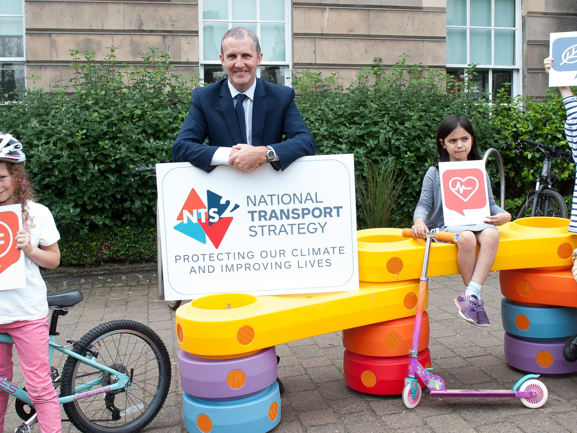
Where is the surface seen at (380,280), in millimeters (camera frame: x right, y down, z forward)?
(579, 403, 3769)

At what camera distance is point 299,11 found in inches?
414

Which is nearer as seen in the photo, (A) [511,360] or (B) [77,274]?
(A) [511,360]

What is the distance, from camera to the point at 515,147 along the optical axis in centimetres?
883

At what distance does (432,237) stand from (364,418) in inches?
47.0

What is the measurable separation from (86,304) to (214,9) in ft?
20.1

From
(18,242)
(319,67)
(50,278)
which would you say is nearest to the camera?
(18,242)

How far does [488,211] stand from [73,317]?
165 inches

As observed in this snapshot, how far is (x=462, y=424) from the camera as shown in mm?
3430

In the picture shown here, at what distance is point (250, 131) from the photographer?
12.4ft

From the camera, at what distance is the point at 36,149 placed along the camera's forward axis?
7.10m

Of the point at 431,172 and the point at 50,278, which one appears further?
the point at 50,278

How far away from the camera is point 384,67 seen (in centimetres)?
1079

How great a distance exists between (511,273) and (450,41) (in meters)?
8.25

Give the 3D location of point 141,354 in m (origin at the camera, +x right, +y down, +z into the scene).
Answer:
(-0.86, 0.81, 3.56)

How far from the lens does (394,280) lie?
3.79 m

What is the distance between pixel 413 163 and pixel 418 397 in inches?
192

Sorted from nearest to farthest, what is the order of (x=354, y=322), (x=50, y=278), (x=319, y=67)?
1. (x=354, y=322)
2. (x=50, y=278)
3. (x=319, y=67)

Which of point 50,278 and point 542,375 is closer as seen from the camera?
point 542,375

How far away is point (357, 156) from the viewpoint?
7.86 meters

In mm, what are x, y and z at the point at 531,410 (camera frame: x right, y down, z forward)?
(1461, 1165, 3570)

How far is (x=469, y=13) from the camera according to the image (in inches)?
446

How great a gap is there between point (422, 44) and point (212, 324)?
29.8 ft
